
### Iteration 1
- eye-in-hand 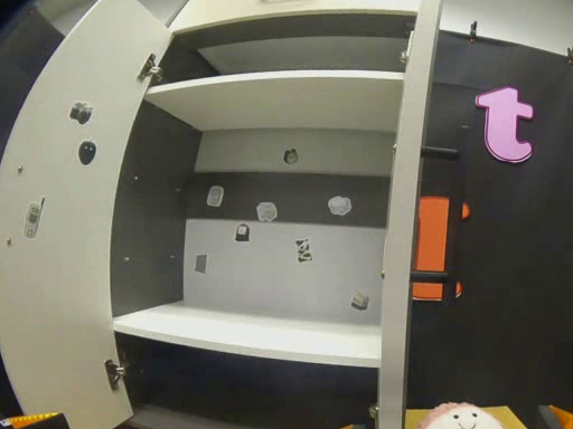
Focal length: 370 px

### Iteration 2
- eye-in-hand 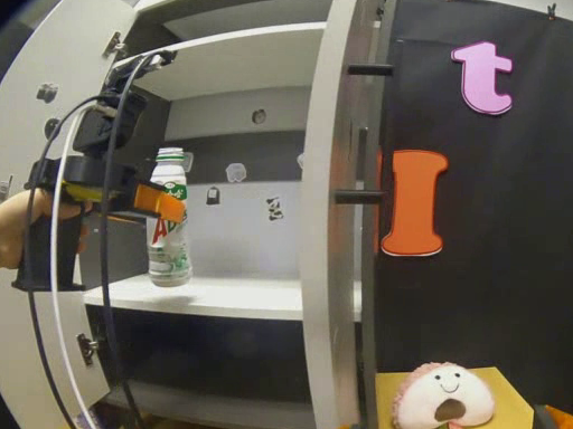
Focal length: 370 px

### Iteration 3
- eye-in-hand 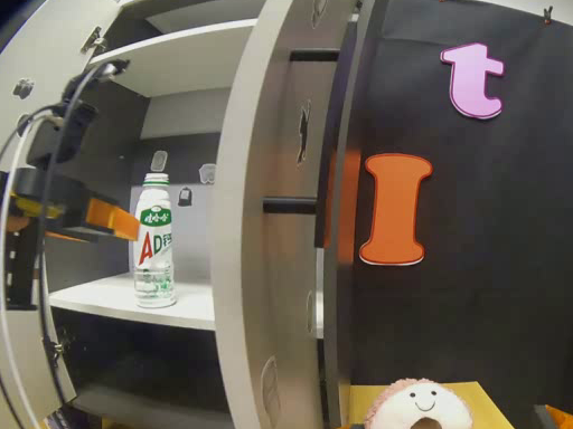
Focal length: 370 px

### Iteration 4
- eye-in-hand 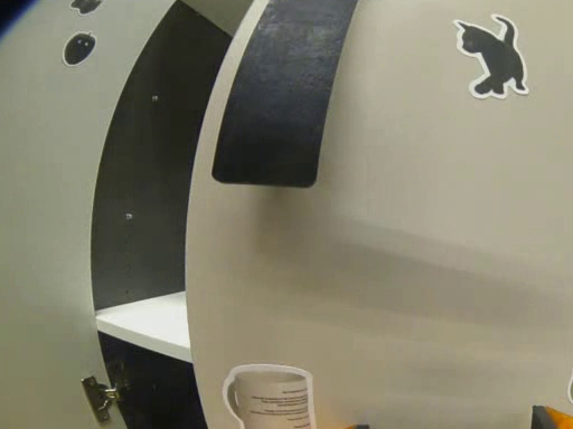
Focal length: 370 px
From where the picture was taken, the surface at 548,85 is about 0.127m away.
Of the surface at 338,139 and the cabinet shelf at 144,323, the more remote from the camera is the cabinet shelf at 144,323.
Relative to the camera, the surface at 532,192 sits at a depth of 0.126m.
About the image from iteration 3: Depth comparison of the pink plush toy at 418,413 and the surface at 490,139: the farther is the surface at 490,139.
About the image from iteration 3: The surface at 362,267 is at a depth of 0.878m.
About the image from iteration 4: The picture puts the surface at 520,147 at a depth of 0.128m.
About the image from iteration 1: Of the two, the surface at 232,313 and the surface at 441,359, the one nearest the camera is the surface at 232,313.
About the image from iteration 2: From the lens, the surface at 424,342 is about 0.873m away.
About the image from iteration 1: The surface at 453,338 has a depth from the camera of 0.848m.
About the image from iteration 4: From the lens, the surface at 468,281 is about 0.128m away.
